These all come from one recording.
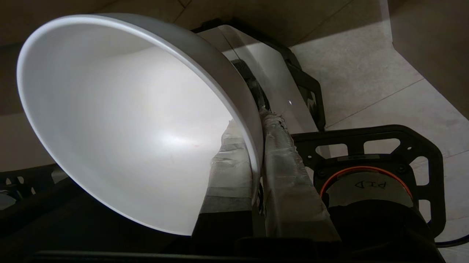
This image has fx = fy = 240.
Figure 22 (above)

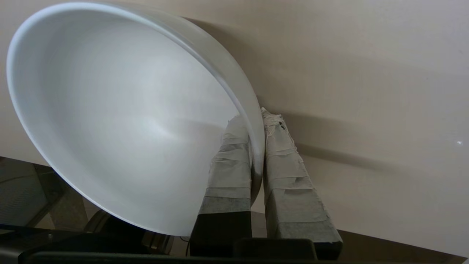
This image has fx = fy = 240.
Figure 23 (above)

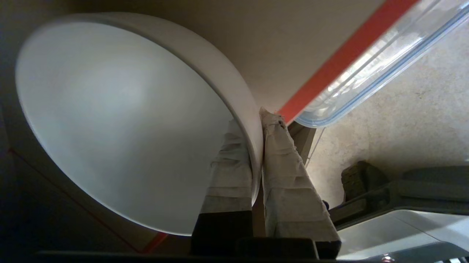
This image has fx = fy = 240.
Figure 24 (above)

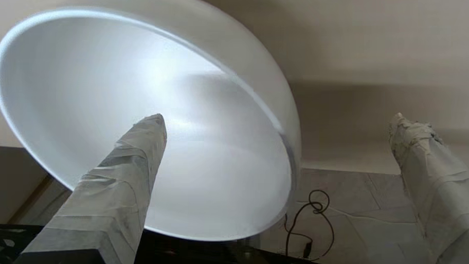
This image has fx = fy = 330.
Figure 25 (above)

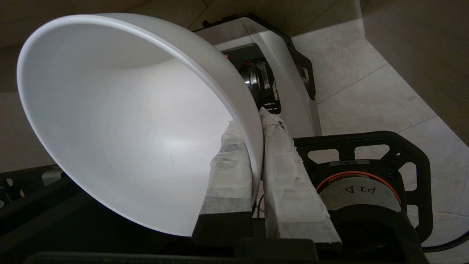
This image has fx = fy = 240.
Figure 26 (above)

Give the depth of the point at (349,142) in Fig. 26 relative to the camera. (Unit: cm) 27.1 cm, roughly.
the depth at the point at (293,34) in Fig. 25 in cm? Maybe 14.3 cm.
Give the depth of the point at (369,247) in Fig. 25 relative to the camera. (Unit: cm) Roughly 189.2 cm from the viewpoint.
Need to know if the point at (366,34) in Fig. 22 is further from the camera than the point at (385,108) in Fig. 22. no
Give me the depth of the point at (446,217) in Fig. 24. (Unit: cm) The depth is 37.6 cm.
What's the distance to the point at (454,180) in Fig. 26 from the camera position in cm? The camera is 128.7 cm from the point at (454,180) in Fig. 26.
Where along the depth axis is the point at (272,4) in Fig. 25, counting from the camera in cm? 13.6 cm, roughly.
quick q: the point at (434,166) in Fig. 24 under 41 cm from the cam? no
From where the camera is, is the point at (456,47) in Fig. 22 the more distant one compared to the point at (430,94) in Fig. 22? no
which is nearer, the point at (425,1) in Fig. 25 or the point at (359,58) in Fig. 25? That would be the point at (425,1) in Fig. 25.
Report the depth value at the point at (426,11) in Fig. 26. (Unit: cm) It's 36.8 cm away.
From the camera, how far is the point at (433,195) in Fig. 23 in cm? Somewhere near 17.7 cm.
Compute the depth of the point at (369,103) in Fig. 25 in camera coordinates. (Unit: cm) Its depth is about 15.4 cm.
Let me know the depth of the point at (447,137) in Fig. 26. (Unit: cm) The point at (447,137) in Fig. 26 sits about 114.0 cm away.
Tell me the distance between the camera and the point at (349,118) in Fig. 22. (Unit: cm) Approximately 86.0 cm.
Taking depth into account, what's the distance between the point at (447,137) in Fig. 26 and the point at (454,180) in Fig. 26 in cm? That's roughly 32.6 cm.
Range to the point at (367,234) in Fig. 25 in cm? That's 181.4 cm.
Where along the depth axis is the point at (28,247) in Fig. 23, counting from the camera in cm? 40.8 cm, roughly.
